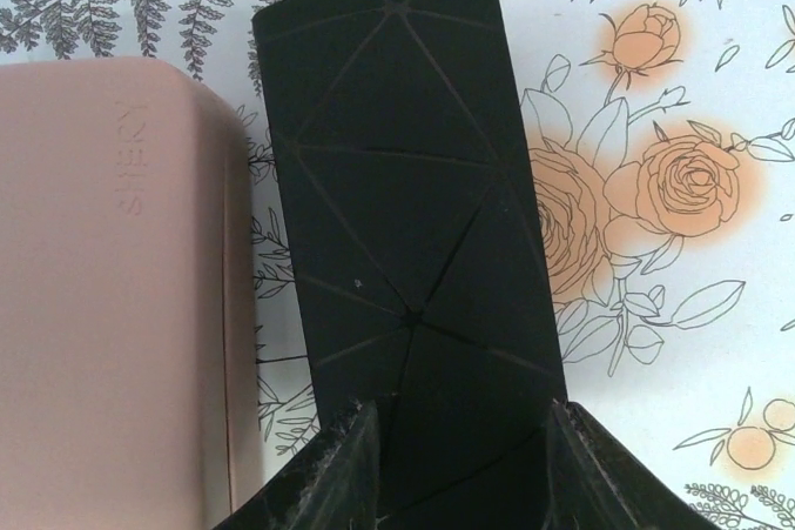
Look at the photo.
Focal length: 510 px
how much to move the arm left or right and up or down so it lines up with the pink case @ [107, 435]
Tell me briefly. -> Move 7.3 cm to the left and 0.8 cm down to align with the pink case @ [107, 435].
